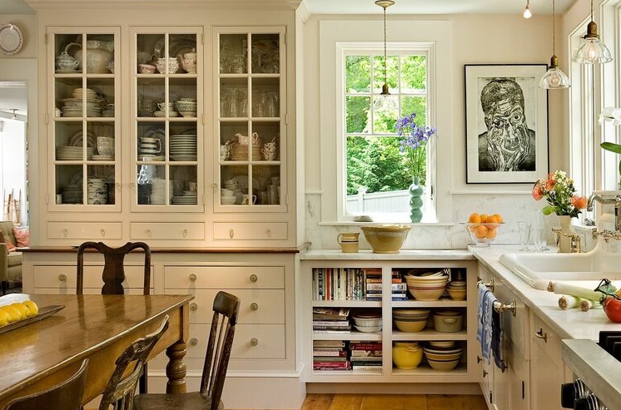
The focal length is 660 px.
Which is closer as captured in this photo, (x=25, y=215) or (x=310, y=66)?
(x=310, y=66)

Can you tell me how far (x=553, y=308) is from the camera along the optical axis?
2.09m

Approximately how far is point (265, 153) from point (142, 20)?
47.0 inches

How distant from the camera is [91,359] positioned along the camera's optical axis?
2.23 m

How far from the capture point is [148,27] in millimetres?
4474

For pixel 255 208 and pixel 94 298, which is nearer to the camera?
pixel 94 298

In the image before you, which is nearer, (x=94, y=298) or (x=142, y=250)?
(x=94, y=298)

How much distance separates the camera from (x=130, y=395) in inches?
85.1

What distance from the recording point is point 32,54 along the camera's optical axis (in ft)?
15.7

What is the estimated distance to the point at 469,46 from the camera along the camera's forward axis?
4686mm

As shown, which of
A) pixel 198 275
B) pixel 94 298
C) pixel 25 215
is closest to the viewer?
pixel 94 298

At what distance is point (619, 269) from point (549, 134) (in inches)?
73.2

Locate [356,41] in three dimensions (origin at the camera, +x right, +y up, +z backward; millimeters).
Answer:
(333, 1168, -4747)

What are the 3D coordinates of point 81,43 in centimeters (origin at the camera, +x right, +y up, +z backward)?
(-151, 107, -454)

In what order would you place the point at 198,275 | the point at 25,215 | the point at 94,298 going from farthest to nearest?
the point at 25,215
the point at 198,275
the point at 94,298

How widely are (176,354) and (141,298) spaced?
0.36 m

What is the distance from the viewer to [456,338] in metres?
4.33

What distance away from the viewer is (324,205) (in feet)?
15.6

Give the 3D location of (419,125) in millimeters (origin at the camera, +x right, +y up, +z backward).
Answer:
(798, 576, -4792)

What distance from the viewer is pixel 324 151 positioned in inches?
187

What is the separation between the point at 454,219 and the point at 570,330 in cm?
300

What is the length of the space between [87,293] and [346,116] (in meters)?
2.14

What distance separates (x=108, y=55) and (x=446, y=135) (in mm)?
2368
